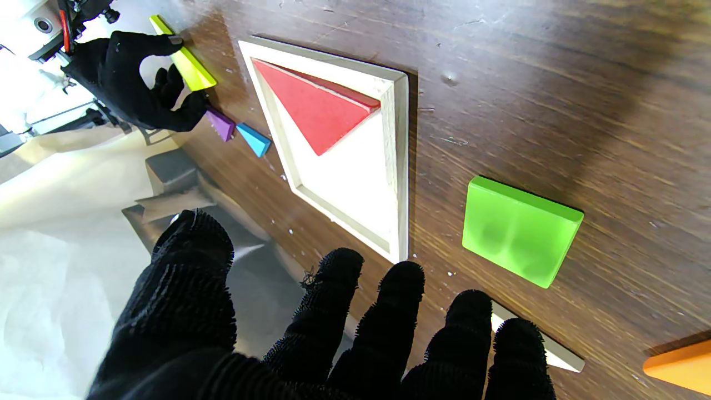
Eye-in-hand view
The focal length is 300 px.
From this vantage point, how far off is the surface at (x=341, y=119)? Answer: Estimated at 7.8 in.
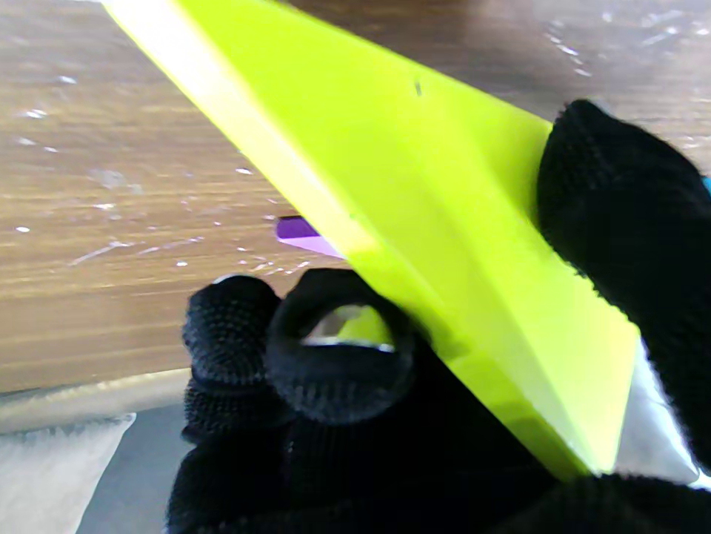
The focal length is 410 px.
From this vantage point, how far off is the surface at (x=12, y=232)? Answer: Estimated at 5.6 in.
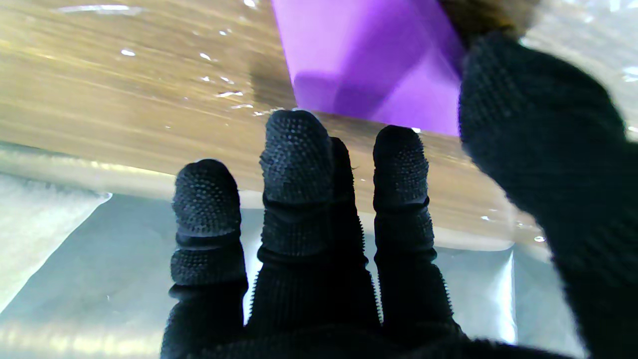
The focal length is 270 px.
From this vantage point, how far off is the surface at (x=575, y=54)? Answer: Estimated at 2.4 in.
